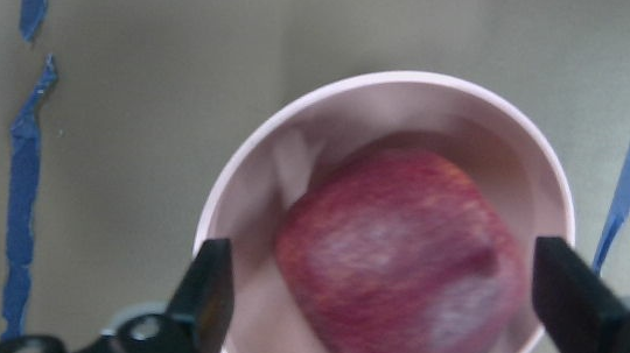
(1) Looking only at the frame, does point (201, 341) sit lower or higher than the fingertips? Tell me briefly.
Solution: Point (201, 341) is lower in the frame.
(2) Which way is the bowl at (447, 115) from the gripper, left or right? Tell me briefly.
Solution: Right, no doubt.
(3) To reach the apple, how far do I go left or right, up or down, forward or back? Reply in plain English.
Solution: 7 millimeters to the right, 7 millimeters down and 6 millimeters forward, relative to the hand.
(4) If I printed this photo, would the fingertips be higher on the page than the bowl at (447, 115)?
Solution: No.
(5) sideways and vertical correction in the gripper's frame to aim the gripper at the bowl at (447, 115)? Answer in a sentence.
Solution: The gripper should go 24 millimeters to the right and 35 millimeters up.
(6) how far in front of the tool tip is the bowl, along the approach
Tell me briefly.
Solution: About 39 millimeters.
